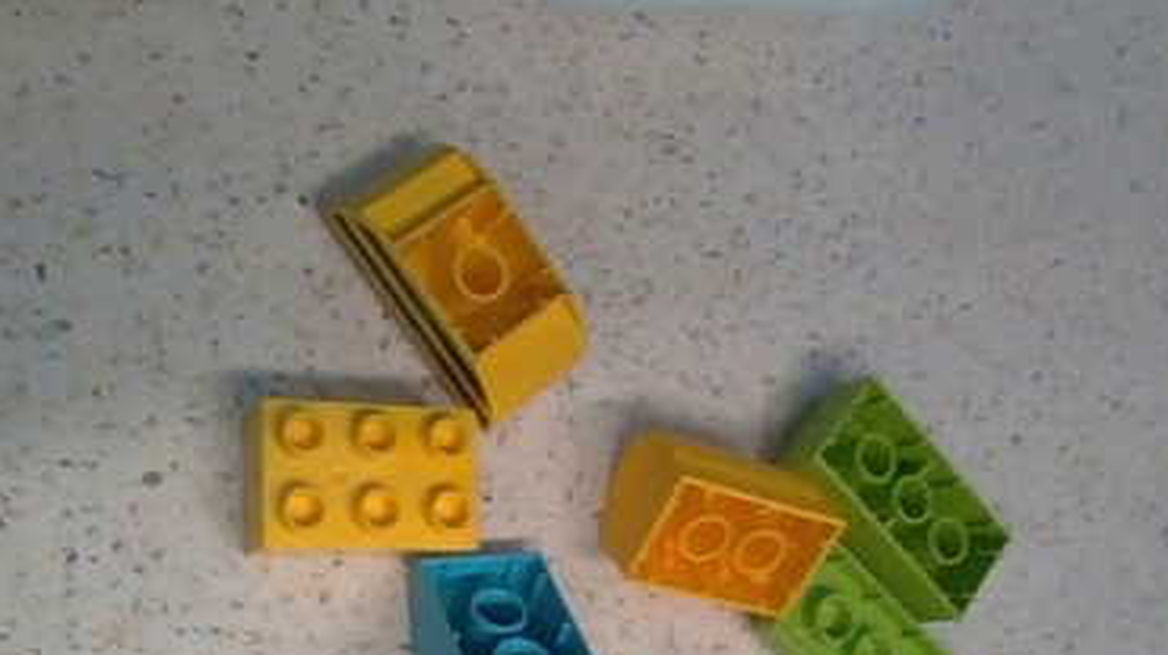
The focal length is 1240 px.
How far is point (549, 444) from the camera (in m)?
0.306
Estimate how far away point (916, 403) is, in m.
0.364
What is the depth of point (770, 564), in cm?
30.3
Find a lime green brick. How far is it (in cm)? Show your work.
Location: (925, 530)
Edge pixels: (814, 409), (976, 591)
Span in the image = √((976 − 814)² + (591 − 409)²) = 244 px
Actual span ≈ 6.8 cm
Depth = focal length × actual span ÷ span in the image = 1240 × 6.8 ÷ 244 = 34.6 cm
